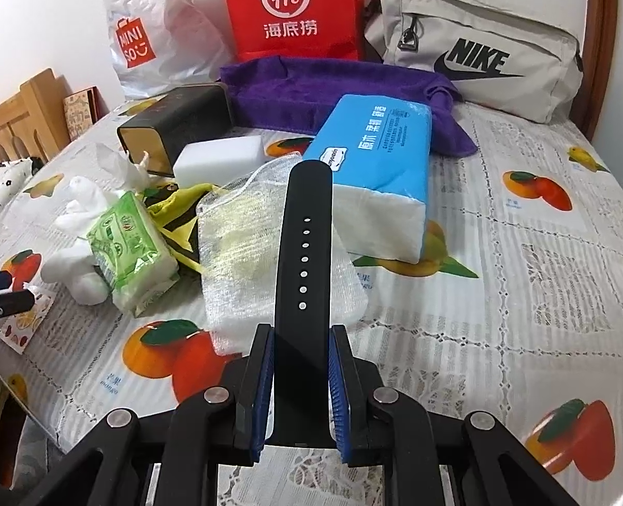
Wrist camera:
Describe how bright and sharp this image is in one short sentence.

The scene is brightly and fairly evenly lit, with the main objects clear enough to make out but fine detail a little soft.

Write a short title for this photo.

Gripper Over a Cluttered Table

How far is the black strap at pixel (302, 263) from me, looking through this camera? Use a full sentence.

The camera depth at the black strap at pixel (302, 263) is 0.120m.

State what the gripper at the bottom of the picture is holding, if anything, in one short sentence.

It is holding a black watch-style strap with a row of holes between its jaws.

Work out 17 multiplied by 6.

102

